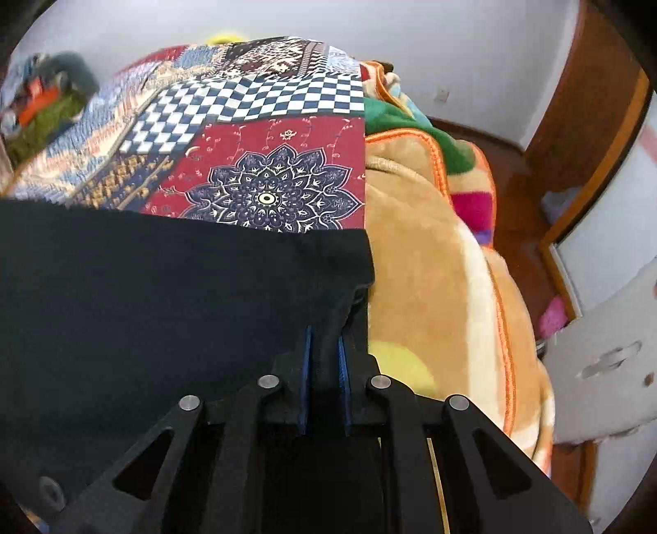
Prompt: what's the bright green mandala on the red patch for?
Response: the mandala on the red patch is dark navy with pale outlines, not green, and it looks decorative.

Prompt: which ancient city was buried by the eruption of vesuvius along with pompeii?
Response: herculaneum

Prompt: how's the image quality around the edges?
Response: a bit soft, with wide-angle distortion

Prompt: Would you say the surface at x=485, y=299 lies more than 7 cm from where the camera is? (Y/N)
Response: Y

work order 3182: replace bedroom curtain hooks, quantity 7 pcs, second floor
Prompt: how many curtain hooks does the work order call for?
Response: 7 pcs

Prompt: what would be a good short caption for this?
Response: gripper holding dark fabric over a colorful bed

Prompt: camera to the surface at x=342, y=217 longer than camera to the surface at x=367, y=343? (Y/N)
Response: Y

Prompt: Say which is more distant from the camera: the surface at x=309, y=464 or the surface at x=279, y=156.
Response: The surface at x=279, y=156

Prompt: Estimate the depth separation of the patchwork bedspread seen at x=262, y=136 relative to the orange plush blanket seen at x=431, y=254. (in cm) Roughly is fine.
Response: 6 cm

